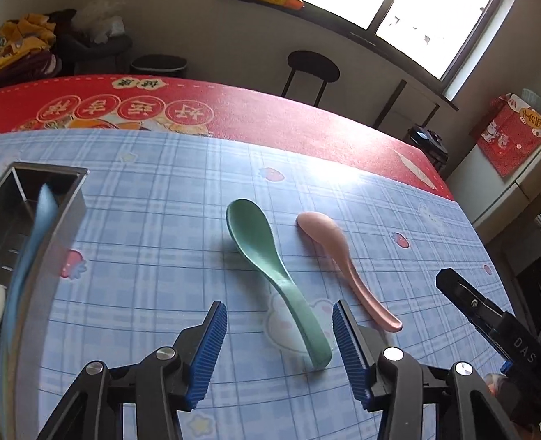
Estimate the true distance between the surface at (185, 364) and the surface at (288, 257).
15.6cm
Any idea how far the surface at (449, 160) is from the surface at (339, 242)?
195.5cm
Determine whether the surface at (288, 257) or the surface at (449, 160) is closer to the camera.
The surface at (288, 257)
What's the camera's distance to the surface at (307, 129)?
40.2cm
